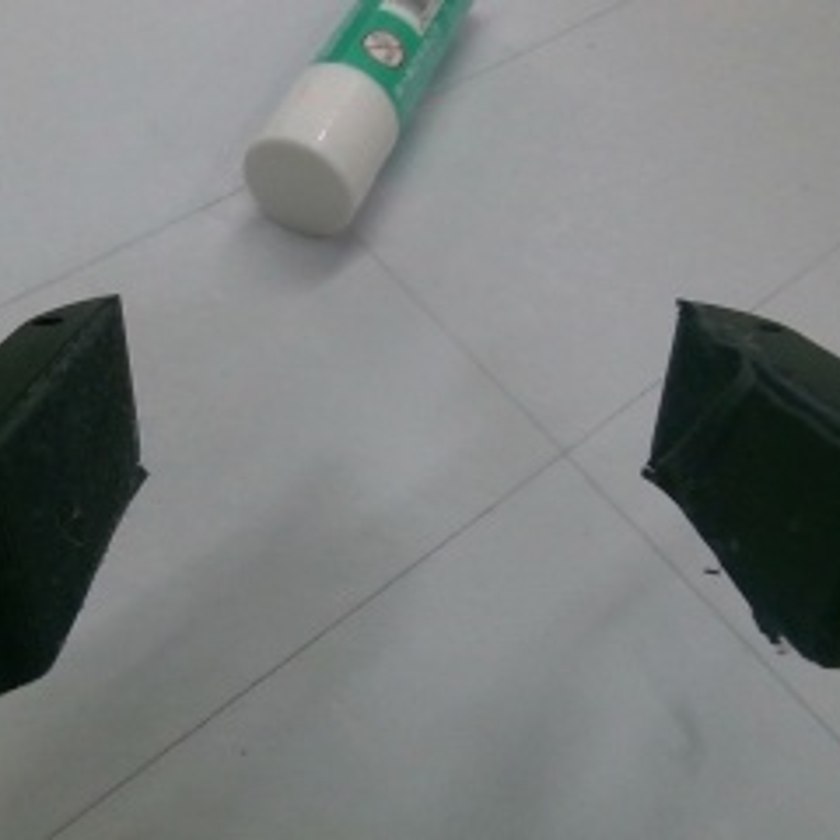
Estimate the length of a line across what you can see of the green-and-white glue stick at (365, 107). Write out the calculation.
Real size ≈ 2.4 cm
Edges: (307, 74), (404, 130)
Size in pixels = √((404 − 307)² + (130 − 74)²) = 112 px
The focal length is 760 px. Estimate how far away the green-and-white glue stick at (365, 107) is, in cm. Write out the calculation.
Distance from the camera = focal length × real size ÷ size in pixels = 760 × 2.4 ÷ 112 = 16.3 cm
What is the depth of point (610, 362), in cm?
15.6
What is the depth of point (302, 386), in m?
0.150
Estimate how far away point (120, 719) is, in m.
0.119
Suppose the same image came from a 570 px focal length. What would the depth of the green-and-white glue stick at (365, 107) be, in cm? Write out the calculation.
Distance from the camera = focal length × real size ÷ size in pixels = 570 × 2.4 ÷ 112 = 12.2 cm
